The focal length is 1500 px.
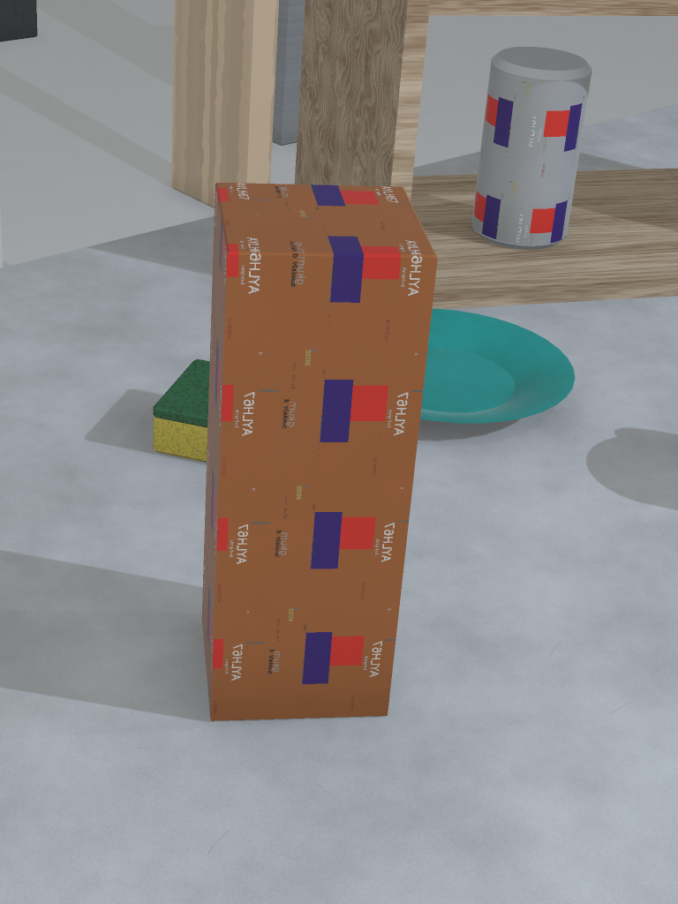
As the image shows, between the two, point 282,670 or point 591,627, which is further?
point 591,627

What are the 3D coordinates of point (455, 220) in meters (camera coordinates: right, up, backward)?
(0.082, 0.163, -1.054)

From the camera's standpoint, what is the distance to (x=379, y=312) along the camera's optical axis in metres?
0.507

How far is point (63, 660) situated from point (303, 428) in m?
0.163

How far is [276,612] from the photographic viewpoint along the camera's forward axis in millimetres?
564

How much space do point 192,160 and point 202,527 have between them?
2.305 meters

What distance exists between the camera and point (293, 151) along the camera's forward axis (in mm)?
3259

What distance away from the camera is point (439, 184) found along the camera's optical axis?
1.119 metres

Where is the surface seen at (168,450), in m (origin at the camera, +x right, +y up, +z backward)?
(-0.087, 0.001, -0.762)

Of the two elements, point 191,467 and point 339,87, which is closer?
point 191,467

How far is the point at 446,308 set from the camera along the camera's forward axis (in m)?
0.951

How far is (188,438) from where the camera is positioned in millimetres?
756

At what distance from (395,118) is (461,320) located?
126 mm

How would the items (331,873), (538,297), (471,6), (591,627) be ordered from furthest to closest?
1. (538,297)
2. (471,6)
3. (591,627)
4. (331,873)

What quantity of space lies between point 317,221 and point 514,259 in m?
0.494

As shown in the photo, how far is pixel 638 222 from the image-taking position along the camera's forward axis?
3.529 ft

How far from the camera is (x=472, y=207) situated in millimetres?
1080
